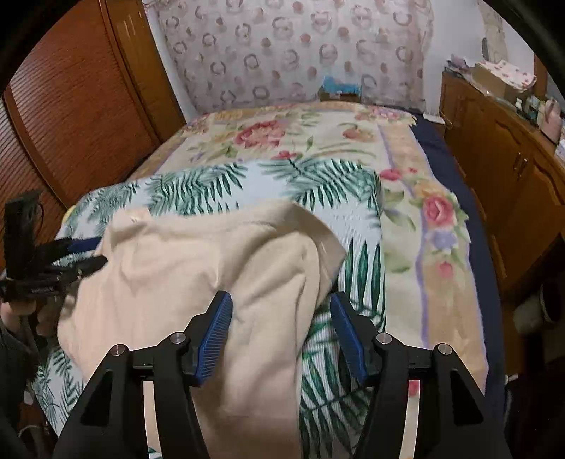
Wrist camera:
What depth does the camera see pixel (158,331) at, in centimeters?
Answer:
11.2 centimeters.
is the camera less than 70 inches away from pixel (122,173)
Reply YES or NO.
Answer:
YES.
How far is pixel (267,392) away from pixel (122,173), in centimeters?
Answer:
127.0 centimeters.
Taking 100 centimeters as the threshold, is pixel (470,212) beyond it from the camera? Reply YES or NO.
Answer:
NO.
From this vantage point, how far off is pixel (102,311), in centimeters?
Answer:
12.6 centimeters.
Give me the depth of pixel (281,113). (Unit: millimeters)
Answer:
1017 millimeters.
